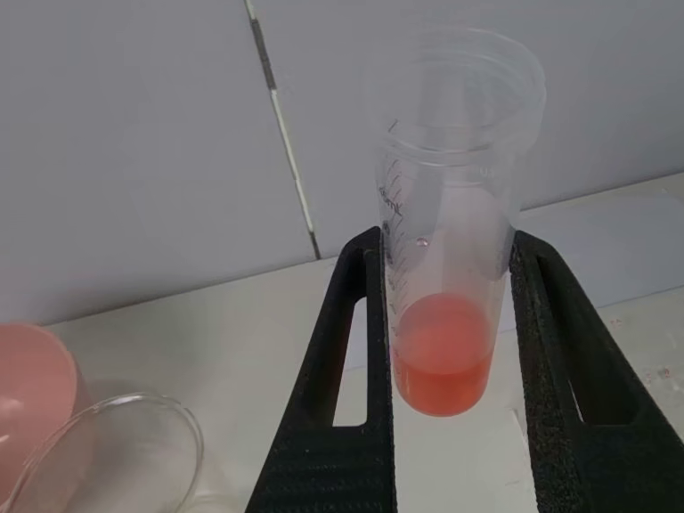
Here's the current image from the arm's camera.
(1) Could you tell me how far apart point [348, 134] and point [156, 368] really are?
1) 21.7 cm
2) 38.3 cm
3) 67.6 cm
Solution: 1
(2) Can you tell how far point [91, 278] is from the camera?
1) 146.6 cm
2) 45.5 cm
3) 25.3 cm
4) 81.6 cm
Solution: 2
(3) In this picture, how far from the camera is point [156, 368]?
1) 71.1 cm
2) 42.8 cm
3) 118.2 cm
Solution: 2
